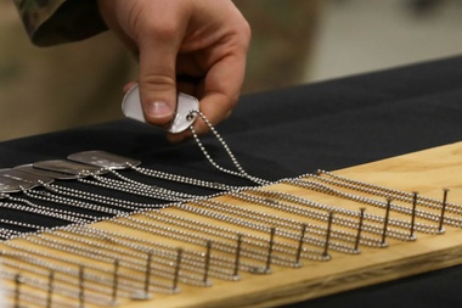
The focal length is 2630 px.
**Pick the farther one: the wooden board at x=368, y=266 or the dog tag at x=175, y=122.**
dog tag

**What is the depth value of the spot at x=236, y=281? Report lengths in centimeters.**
143.3

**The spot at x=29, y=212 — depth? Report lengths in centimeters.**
157.1

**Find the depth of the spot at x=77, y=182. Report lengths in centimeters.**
164.7

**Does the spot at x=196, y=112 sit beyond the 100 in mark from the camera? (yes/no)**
no

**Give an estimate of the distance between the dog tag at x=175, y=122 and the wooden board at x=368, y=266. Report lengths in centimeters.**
29.6

